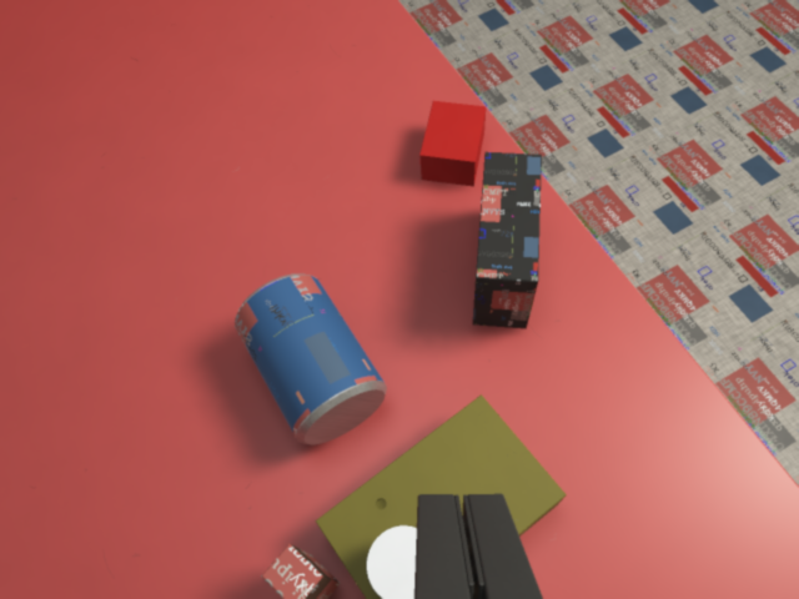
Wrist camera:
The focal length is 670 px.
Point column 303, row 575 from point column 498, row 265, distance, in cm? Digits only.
24
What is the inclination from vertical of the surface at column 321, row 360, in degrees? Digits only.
82
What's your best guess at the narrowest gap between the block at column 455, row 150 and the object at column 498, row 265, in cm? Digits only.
3
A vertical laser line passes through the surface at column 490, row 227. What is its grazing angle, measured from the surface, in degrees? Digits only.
90
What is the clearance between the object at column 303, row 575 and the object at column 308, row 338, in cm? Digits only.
7
